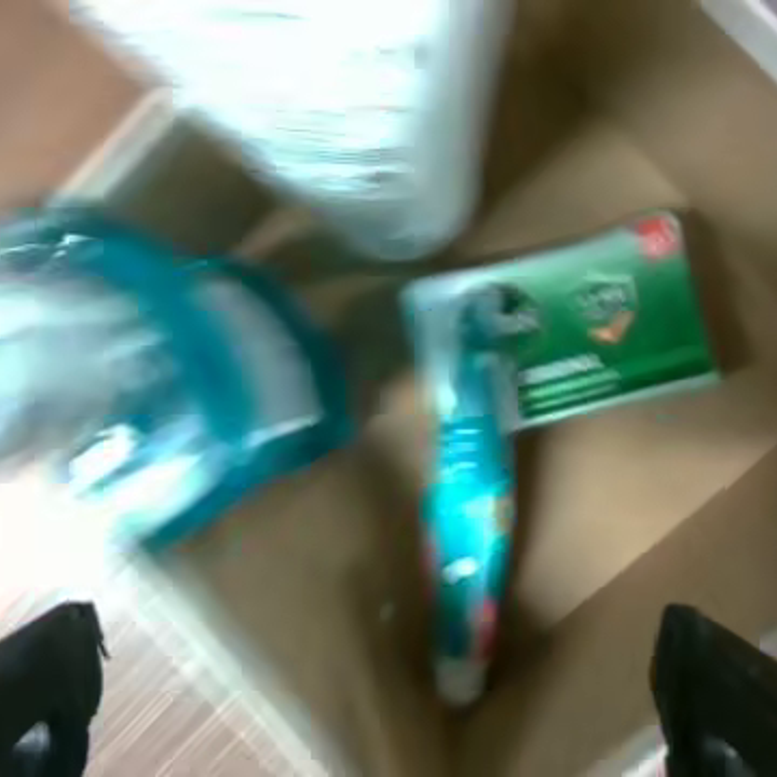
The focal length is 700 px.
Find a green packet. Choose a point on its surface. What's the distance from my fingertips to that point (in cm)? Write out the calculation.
Where the fingertips would meet: at (374, 639), depth ~ 9.5 cm
Green packet: at (598, 322), depth ~ 22.1 cm
Forward = object depth - fingertip depth = 22.1 - 9.5 = 12.6 cm
Right of the fingertips ~ 6.9 cm
Down from the fingertips ~ -5.5 cm
Total distance = sqrt(forward**2 + right**2 + down**2) = sqrt(12.6**2 + 6.9**2 + (-5.5)**2) = 15.4 cm
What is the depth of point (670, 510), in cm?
24.3
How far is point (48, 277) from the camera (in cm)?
11.2
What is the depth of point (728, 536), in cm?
20.6
